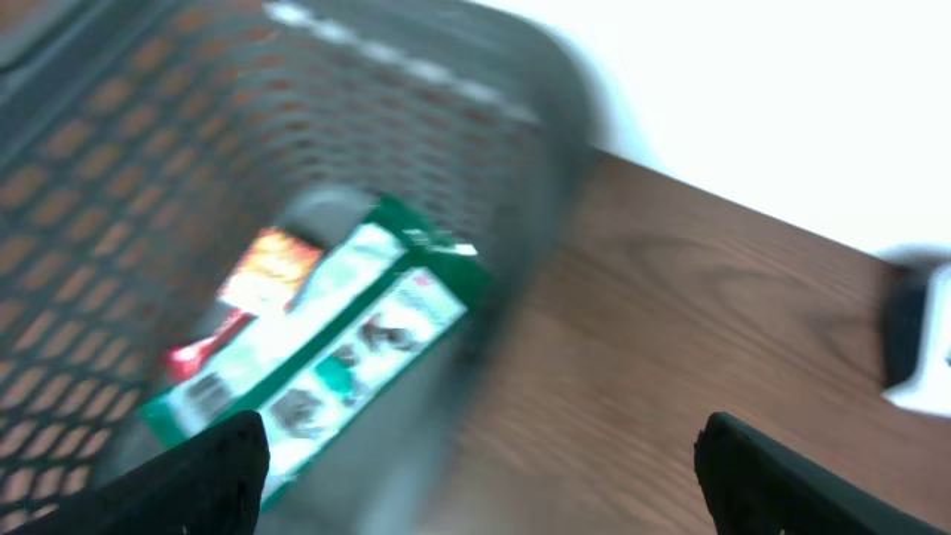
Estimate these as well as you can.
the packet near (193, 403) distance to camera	41.0 cm
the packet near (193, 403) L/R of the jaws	left
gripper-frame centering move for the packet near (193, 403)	left 24.4 cm and down 21.3 cm
